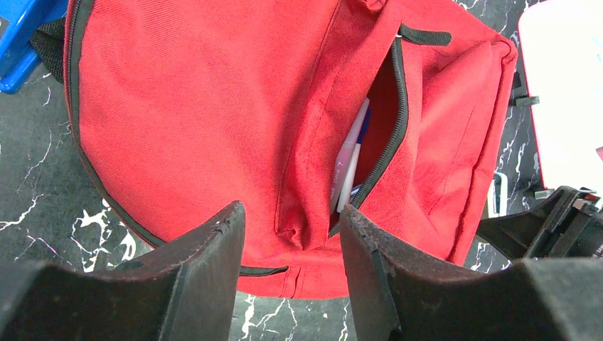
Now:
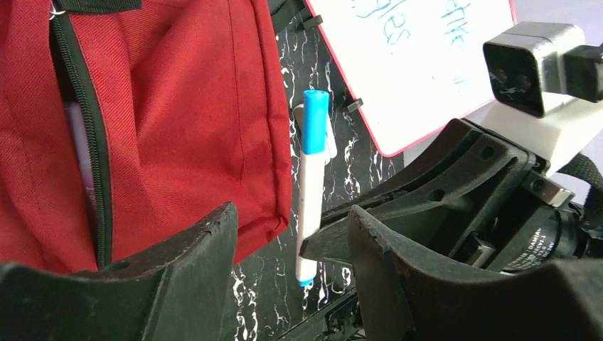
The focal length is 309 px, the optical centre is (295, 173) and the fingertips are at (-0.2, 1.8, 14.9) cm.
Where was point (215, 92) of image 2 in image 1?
[452, 128]
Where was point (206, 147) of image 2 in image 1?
[425, 169]
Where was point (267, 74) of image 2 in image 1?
[490, 129]
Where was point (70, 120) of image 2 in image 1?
[359, 109]
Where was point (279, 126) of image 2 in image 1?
[481, 180]
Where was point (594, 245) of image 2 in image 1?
out of view
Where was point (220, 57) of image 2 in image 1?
[470, 101]
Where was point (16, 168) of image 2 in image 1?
[309, 130]
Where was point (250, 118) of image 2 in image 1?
[462, 162]
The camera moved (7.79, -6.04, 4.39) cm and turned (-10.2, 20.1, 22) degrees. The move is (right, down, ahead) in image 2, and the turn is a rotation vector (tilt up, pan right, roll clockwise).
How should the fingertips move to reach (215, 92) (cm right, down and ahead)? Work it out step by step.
In image 1: (452, 128)
Lens distortion: small
Without the rotation = (452, 128) rotated by (10.2, -20.1, -22) degrees = (303, 43)
Disparity in x = 303 - 215 = 88 px
Pixels from centre = 303 - 295 = 8 px
Depth = (focal length · move right - pixels from centre · move ahead) / disparity = (309 · 7.79 - 8 · 4.39) / 88 = (2407.11 - 35.12) / 88 = 2371.99 / 88 = 27.0 cm
Right of the camera = (x - centre x) · depth / focal length = (215 - 295) · 27.0 / 309 = -7.0 cm
Down from the camera = (y - centre y) · depth / focal length = (92 - 173) · 27.0 / 309 = -7.1 cm
Offset = (right, down, depth) - fingertips = (-7.0, -7.1, 27.0) - (-0.2, 1.8, 14.9) = (-6.8, -8.9, 12.1) cm
Between the fingers? no
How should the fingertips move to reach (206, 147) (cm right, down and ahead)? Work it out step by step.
In image 1: (425, 169)
Lens distortion: small
Without the rotation = (425, 169) rotated by (10.2, -20.1, -22) degrees = (293, 90)
Disparity in x = 293 - 206 = 87 px
Pixels from centre = 293 - 295 = -2 px
Depth = (focal length · move right - pixels from centre · move ahead) / disparity = (309 · 7.79 - (-2) · 4.39) / 87 = (2407.11 - (-8.78)) / 87 = 2415.89 / 87 = 27.8 cm
Right of the camera = (x - centre x) · depth / focal length = (206 - 295) · 27.8 / 309 = -8.0 cm
Down from the camera = (y - centre y) · depth / focal length = (147 - 173) · 27.8 / 309 = -2.3 cm
Offset = (right, down, depth) - fingertips = (-8.0, -2.3, 27.8) - (-0.2, 1.8, 14.9) = (-7.8, -4.1, 12.9) cm
Between the fingers? no
